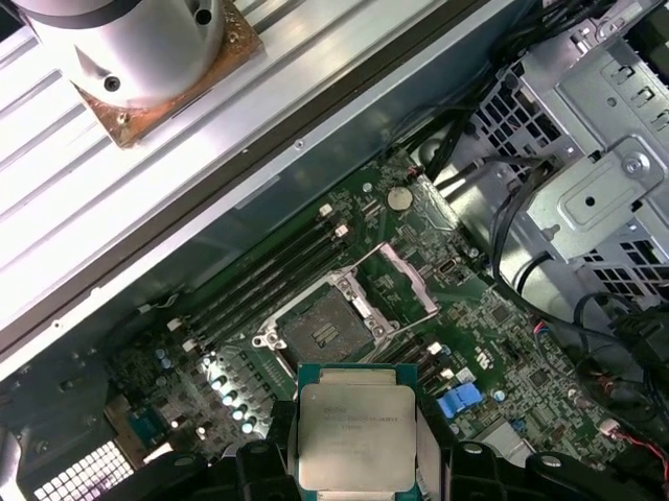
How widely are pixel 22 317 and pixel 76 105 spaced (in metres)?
0.253

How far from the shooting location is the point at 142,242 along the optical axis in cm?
18.7

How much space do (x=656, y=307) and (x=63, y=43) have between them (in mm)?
447

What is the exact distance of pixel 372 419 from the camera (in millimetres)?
152

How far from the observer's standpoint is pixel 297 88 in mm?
362

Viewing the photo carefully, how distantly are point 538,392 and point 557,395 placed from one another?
1.5cm

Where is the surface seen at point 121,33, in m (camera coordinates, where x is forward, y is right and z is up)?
(0.281, -0.144, 0.152)

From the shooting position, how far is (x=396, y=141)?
0.351 metres

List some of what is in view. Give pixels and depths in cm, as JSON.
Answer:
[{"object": "cpu cover", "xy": [414, 279], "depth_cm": 27.6}, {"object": "green board", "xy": [491, 346], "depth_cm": 32.9}]

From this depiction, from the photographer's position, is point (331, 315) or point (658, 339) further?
point (331, 315)

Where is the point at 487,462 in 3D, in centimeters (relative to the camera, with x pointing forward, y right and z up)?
(10.5, 4.0, -5.3)

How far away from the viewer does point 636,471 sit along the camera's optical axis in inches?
11.85

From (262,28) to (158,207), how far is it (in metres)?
0.185

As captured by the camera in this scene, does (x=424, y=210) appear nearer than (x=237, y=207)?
No

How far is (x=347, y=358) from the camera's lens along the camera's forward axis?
329 mm

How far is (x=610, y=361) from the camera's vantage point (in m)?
0.322

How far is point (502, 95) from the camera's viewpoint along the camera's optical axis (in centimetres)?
29.2

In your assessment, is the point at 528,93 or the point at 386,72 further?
the point at 528,93
